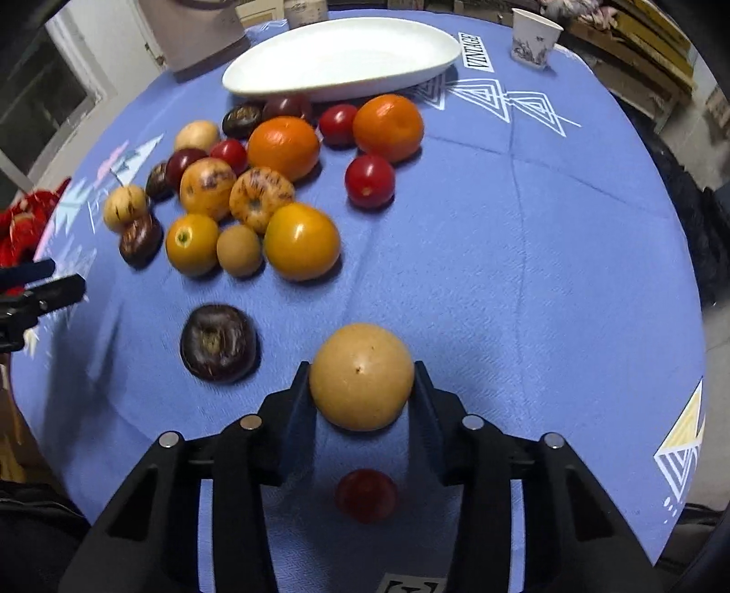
<question>From where this photo was taken, how far away is the surface at (x=198, y=410)?
A) 0.131 m
B) 0.075 m</question>
<answer>A</answer>
<question>distance camera the surface at (x=123, y=327)
A) 0.154 m
B) 0.083 m</question>
<answer>A</answer>
<question>What's the depth to the surface at (x=309, y=227)?
A) 0.192 m
B) 0.124 m</question>
<answer>B</answer>
<question>What's the range from the camera to the surface at (x=462, y=190)?
A) 0.084 m
B) 0.161 m</question>
<answer>B</answer>
<question>camera-to-surface at (x=418, y=187) minus camera-to-surface at (x=184, y=371)?
A) 0.007 m
B) 0.025 m
C) 0.013 m
D) 0.045 m</question>
<answer>B</answer>
<question>What is the direct line distance between the surface at (x=309, y=227) and the surface at (x=198, y=410)?
A) 0.291 m
B) 0.118 m
C) 0.185 m
D) 0.075 m</question>
<answer>B</answer>
